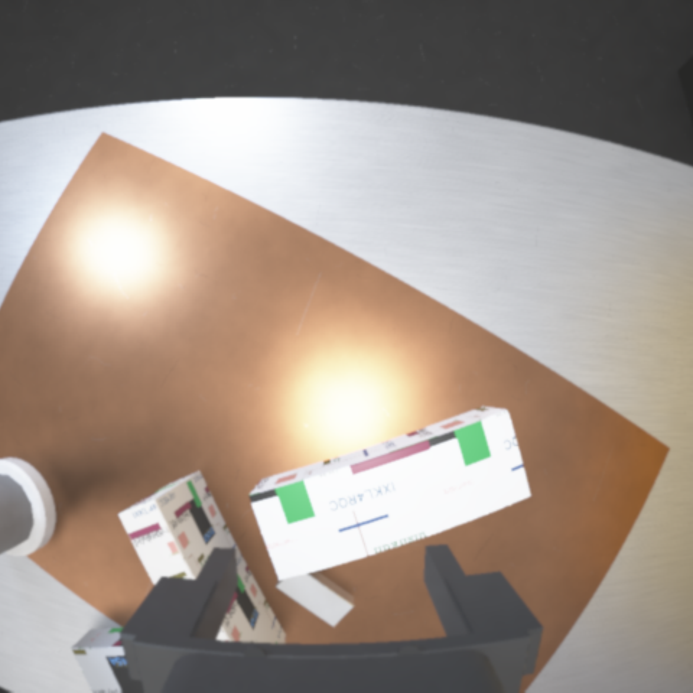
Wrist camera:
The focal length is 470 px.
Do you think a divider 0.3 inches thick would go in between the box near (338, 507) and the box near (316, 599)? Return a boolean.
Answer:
false
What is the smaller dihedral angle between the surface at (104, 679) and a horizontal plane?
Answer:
0°
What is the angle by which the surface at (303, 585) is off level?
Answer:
0°
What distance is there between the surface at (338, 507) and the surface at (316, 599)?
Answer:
3.7 inches
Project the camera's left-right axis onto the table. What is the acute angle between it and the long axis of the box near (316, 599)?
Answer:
39°
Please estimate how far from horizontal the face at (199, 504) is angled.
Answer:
90°
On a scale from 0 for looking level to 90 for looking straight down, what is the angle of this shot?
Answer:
85°
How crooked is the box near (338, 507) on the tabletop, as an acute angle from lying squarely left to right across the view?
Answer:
18°
